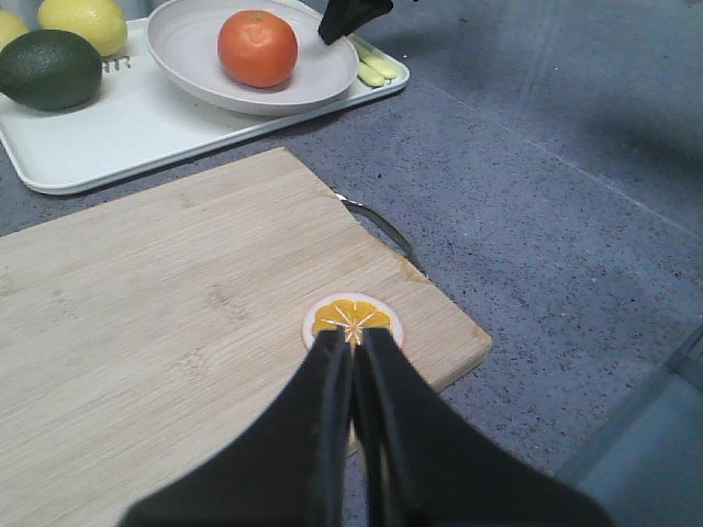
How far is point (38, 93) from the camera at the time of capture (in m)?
0.457

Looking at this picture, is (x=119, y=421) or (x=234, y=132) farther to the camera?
(x=234, y=132)

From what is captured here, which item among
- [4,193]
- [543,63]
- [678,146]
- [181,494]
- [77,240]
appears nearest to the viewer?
[181,494]

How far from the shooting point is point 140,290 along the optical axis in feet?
1.080

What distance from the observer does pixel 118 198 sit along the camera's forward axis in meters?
0.413

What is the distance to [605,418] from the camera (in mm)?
298

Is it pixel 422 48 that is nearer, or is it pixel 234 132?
pixel 234 132

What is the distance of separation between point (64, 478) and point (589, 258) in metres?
0.347

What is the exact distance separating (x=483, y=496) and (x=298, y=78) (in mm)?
527

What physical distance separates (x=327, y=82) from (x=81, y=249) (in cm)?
29.1

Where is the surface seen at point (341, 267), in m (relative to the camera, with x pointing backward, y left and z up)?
(-0.349, 0.007, -0.018)

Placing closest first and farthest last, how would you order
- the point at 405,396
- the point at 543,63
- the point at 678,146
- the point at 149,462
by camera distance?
the point at 405,396, the point at 149,462, the point at 678,146, the point at 543,63

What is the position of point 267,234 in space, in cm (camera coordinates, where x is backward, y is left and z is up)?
(-36.8, 5.8, 0.3)

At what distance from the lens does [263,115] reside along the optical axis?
1.647ft

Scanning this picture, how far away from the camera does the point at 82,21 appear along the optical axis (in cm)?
51.5

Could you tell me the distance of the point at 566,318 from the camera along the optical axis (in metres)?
0.348

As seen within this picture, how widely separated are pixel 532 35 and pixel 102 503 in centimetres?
66.7

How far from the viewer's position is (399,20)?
0.695m

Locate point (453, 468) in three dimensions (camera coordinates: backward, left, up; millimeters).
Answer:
(-67, -12, -28)

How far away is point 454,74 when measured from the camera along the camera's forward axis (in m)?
0.593

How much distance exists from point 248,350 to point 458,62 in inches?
17.59

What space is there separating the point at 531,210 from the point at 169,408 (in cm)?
29.9
